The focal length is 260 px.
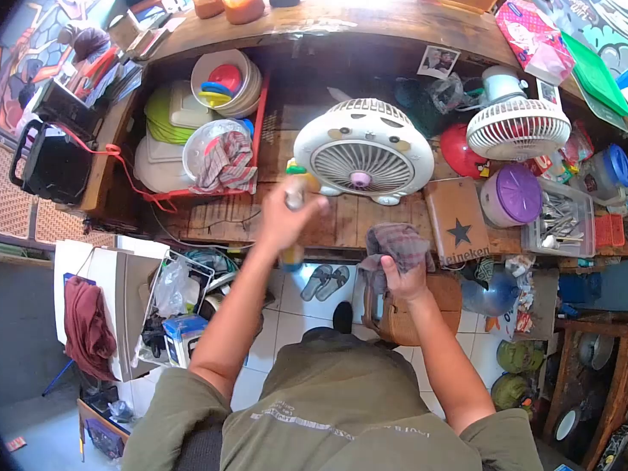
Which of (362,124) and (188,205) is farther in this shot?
(188,205)

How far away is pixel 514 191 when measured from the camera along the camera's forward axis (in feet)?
1.49

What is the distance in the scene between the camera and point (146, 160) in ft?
1.69

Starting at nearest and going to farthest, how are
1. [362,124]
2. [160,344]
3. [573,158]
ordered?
[362,124]
[573,158]
[160,344]

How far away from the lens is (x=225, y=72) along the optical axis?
1.627 ft

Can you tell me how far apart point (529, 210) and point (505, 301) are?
785 mm

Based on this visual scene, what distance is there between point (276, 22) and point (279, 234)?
1.236 ft

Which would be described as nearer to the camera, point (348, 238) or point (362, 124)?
point (362, 124)

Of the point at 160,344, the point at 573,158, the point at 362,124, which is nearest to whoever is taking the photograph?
the point at 362,124

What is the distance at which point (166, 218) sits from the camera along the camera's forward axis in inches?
25.23

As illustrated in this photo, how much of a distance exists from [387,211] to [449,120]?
30.5 centimetres

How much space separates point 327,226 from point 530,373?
63.73 inches

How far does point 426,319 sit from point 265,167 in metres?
0.50

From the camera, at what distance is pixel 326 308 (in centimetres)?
147.4

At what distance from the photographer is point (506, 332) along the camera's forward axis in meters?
1.13

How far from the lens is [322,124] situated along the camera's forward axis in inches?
15.77

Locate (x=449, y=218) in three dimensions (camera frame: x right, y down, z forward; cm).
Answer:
(31.6, -4.1, 55.7)

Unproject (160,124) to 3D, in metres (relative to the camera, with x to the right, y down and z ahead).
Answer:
(-0.377, -0.258, 0.511)

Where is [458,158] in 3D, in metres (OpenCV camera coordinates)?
(0.362, -0.199, 0.578)

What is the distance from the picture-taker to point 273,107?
66.3 centimetres

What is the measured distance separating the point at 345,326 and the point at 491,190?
3.758ft

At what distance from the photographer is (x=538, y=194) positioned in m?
0.44
